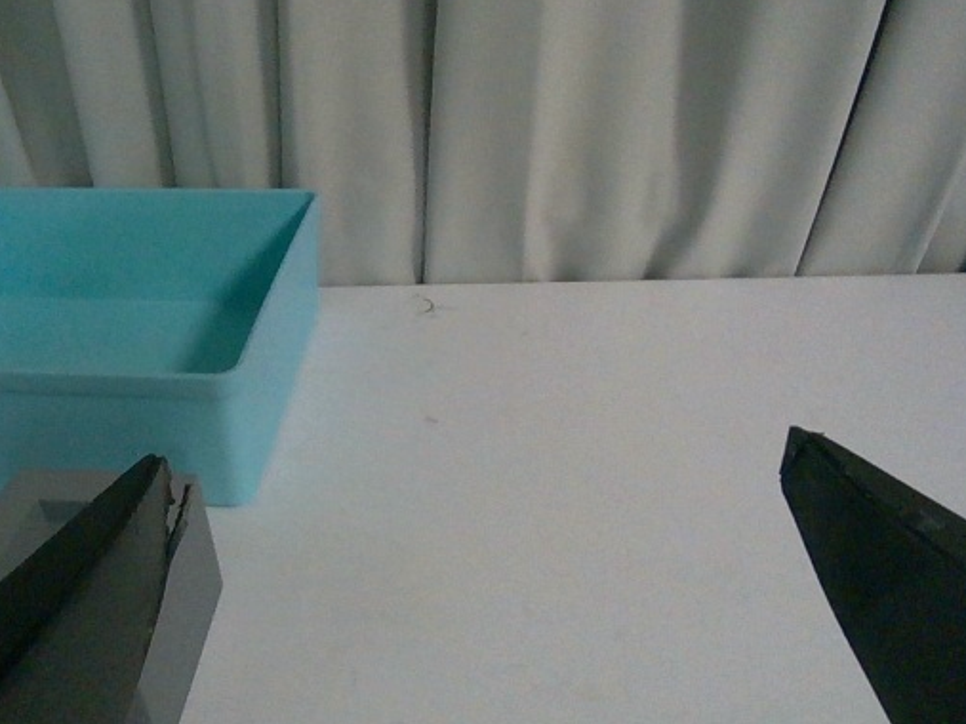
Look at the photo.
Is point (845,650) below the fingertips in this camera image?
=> yes
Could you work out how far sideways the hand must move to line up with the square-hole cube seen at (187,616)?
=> left 10.0 cm
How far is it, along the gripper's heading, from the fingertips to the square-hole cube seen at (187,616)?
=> 15.1 cm
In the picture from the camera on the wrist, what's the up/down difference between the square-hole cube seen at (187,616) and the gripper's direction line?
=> down 23.6 cm
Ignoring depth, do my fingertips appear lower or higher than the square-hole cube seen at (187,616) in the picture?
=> higher
